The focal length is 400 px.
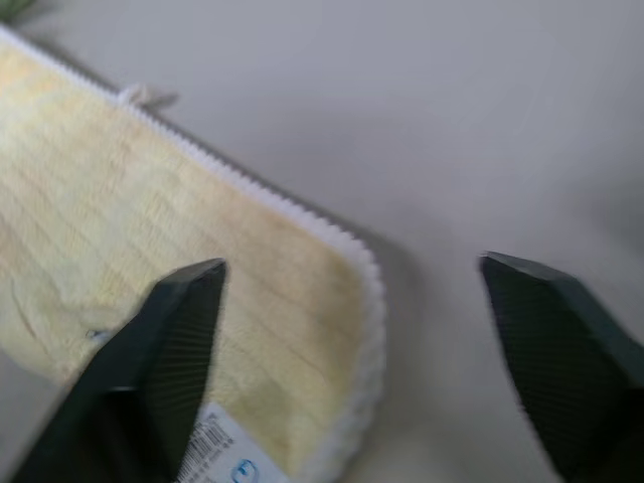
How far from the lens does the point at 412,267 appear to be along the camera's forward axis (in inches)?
5.88

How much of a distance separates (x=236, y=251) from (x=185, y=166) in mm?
67

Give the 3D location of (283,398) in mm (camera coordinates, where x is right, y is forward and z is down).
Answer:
(-12, 138, 56)

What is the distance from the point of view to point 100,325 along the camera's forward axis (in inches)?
6.72

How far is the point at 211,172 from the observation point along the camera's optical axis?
0.670ft

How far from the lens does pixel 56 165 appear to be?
237 millimetres

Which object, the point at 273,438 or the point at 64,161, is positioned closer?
the point at 273,438

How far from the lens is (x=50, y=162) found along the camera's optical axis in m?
0.24

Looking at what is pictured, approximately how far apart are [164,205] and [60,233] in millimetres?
61

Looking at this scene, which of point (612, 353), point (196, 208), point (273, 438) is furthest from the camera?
point (196, 208)

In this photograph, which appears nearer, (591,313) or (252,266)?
(591,313)

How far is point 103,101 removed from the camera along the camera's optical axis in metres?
0.27

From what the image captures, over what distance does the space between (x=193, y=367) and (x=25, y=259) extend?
0.18 m

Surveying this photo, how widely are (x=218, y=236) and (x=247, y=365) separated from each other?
2.39 inches

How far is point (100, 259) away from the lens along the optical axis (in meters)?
0.19

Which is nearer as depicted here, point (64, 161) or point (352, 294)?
point (352, 294)

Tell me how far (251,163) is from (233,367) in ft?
0.33

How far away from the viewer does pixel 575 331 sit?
0.218 feet

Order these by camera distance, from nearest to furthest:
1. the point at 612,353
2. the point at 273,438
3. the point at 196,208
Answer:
the point at 612,353 < the point at 273,438 < the point at 196,208

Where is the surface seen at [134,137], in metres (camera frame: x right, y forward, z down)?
(-0.110, 0.236, -0.061)

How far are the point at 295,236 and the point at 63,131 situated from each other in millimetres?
190

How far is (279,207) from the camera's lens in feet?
0.59

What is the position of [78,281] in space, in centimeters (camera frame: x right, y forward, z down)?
(-11.3, 18.6, 2.0)
